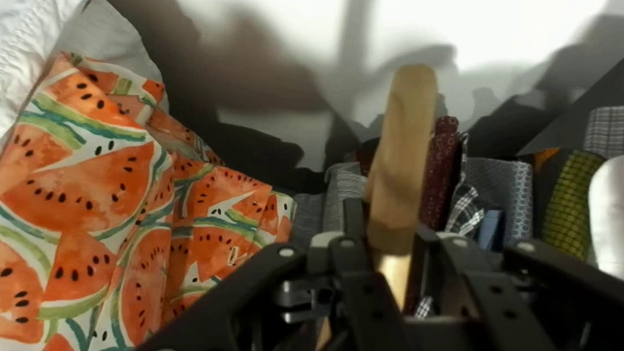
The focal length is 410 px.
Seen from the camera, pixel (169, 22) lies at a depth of three hundred ninety-nine millimetres.
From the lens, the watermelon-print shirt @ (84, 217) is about two hundred sixty-nine millimetres away.
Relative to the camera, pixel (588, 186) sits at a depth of two hundred fifty-six millimetres.
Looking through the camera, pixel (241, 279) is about one hundred seven millimetres away.
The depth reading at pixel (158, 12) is three hundred eighty-six millimetres.
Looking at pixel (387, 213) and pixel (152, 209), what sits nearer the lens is pixel (387, 213).
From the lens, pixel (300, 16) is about three hundred forty-five millimetres away.
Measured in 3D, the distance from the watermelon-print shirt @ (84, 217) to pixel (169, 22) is two hundred twenty millimetres.
